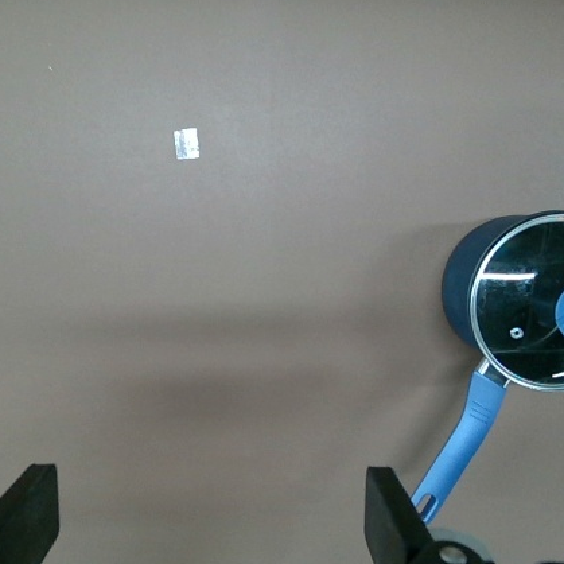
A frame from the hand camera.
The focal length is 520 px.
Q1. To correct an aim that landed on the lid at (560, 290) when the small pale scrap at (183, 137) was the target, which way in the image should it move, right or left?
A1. left

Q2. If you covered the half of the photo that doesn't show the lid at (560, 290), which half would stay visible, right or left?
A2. right

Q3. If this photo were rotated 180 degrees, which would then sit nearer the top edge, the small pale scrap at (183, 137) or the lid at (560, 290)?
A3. the lid

